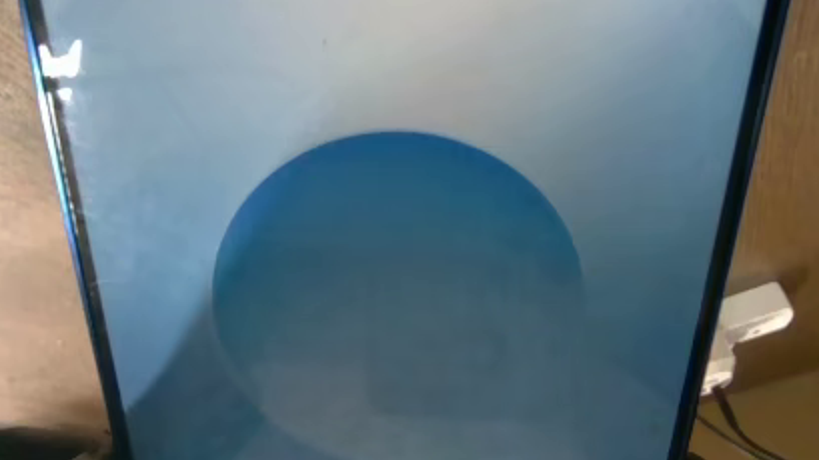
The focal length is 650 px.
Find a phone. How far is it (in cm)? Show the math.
Location: (401, 95)
Endpoints: (73, 252), (729, 252)
Span in pixels = 729 - 73 = 656 px
Real span: about 7.7 cm
Depth = focal length * real span / span in pixels = 650 * 7.7 / 656 = 7.6 cm
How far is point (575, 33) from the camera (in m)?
0.07
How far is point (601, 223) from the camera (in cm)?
7.6
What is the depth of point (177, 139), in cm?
7.1
